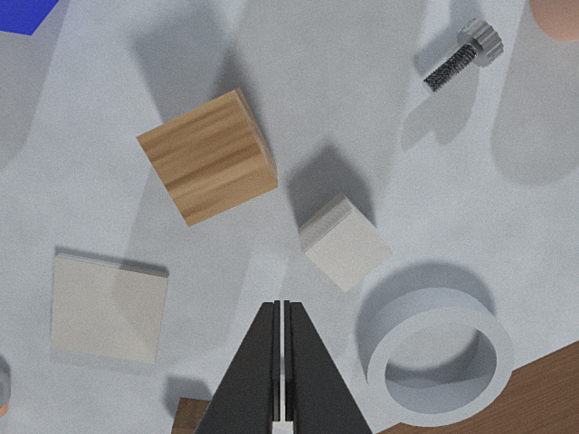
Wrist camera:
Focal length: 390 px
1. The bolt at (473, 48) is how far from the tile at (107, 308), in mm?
265
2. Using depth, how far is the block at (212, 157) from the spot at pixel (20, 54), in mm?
125
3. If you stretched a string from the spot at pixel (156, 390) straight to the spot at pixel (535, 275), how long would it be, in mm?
281
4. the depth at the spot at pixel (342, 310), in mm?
273
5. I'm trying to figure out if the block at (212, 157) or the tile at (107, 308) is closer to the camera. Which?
block
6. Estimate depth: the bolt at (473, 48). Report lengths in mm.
203
